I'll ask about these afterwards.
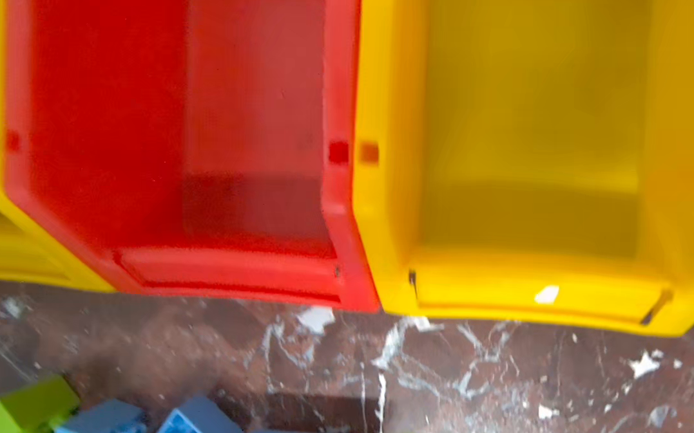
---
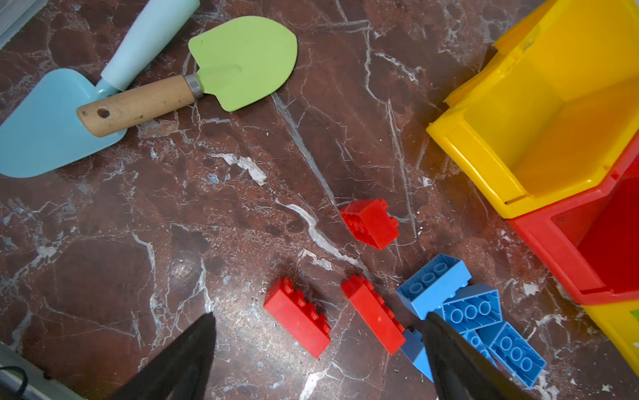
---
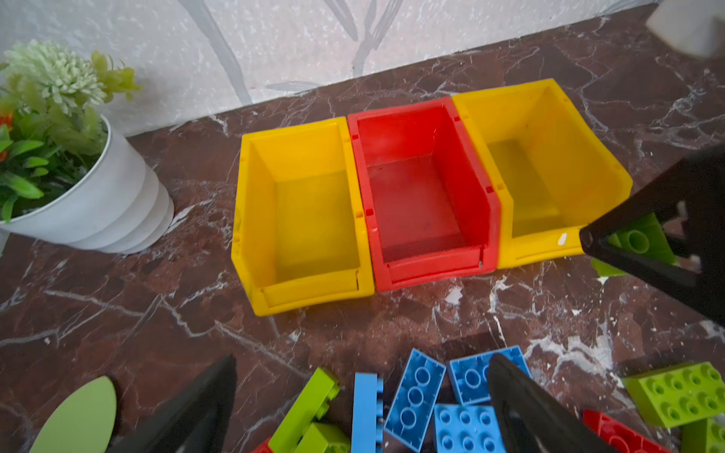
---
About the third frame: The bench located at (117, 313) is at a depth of 0.290 m.
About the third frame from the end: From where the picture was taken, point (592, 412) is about 0.184 m away.
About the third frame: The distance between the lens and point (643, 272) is 0.131 m.
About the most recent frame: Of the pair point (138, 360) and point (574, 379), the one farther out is point (138, 360).
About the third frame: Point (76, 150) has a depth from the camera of 0.260 m.
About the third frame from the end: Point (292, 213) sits 0.225 m from the camera.
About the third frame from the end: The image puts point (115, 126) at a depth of 0.209 m.
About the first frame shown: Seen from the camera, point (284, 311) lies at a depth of 0.231 m.
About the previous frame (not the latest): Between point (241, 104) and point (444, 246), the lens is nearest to point (241, 104).
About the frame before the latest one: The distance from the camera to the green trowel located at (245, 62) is 0.216 m.
